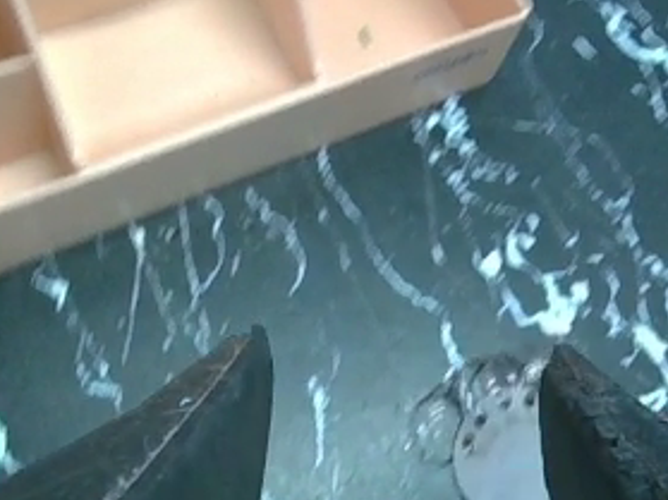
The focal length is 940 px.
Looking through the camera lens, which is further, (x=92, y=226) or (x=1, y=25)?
(x=92, y=226)

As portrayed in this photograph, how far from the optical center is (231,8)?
1.056 feet

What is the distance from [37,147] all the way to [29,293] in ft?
0.151

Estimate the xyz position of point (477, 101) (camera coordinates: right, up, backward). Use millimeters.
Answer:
(56, 57, -358)

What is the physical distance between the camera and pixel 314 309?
1.038ft

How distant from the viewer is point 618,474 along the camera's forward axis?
88 millimetres

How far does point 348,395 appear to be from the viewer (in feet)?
1.006

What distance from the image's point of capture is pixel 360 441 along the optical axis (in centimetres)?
30.1

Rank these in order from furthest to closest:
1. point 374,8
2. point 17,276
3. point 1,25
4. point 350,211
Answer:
1. point 374,8
2. point 350,211
3. point 17,276
4. point 1,25

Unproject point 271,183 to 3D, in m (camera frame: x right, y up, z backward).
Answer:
(-0.021, 0.023, -0.332)

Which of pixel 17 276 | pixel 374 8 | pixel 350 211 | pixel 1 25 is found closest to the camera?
pixel 1 25

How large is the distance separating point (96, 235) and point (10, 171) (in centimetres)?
3.3

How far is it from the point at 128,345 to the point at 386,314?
85mm

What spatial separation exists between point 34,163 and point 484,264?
0.154 meters

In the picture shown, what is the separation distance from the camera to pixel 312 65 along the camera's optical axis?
0.988 ft

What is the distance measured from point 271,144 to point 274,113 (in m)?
0.021

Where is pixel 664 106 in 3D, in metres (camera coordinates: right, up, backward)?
(0.134, 0.058, -0.372)

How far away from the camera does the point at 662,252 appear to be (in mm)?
345

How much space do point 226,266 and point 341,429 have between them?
0.217ft

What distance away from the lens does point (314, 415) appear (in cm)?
30.3

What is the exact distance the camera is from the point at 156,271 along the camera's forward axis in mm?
313

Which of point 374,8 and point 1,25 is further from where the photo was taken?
point 374,8
